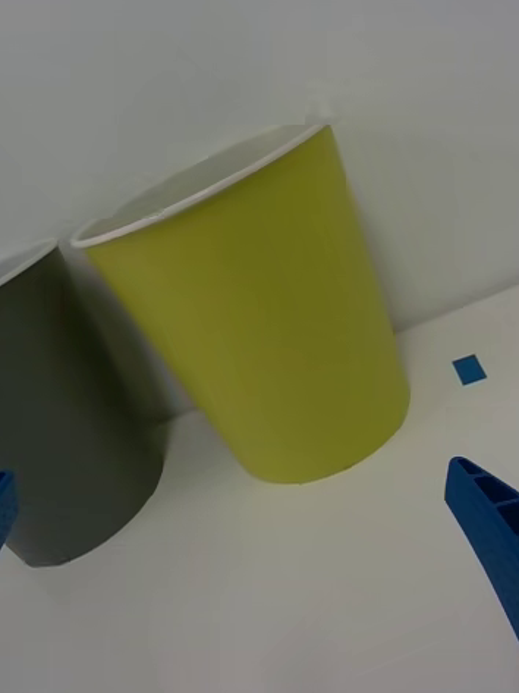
Input: What distance separates the spot at (34, 223) from the camera, in centimeters? Roughly is fine. Write numbers in words.
Output: fifty-two centimetres
Input: Looking at this photo, what's the depth of the spot at (103, 194), in centimeters? Roughly is fine. Write numbers in words.
Output: fifty-one centimetres
Input: Between the spot at (227, 285) and the spot at (156, 141), what's closest to the camera?
Output: the spot at (227, 285)
Input: Report the depth value at the spot at (200, 445). Give it in centimeters. Roughly is fine. Write numbers in words.
Output: fifty-five centimetres
Input: The spot at (327, 259) is less than 60 centimetres from camera, true?
Output: yes
